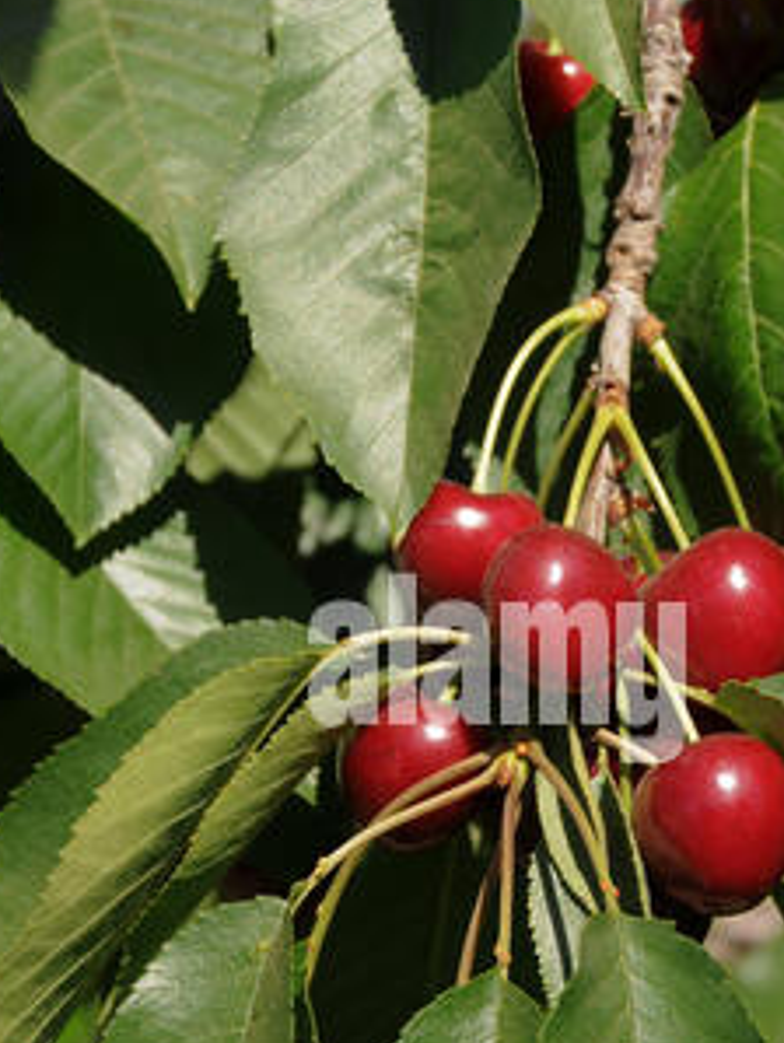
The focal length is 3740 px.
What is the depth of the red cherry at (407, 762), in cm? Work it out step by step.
Edges: (410, 695), (410, 842)
Real size ≈ 2.3 cm
Apparent size = 842 − 695 = 147 px
Depth = focal length × real size / apparent size = 3740 × 2.3 / 147 = 58.5 cm
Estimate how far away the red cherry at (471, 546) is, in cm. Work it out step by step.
Edges: (508, 491), (425, 605)
Real size ≈ 2.2 cm
Apparent size = √((508 − 425)² + (605 − 491)²) = 141 px
Depth = focal length × real size / apparent size = 3740 × 2.2 / 141 = 58.4 cm
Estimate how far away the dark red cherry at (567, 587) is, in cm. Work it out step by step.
Edges: (577, 530), (533, 684)
Real size ≈ 2.4 cm
Apparent size = √((577 − 533)² + (684 − 530)²) = 160 px
Depth = focal length × real size / apparent size = 3740 × 2.4 / 160 = 56.1 cm
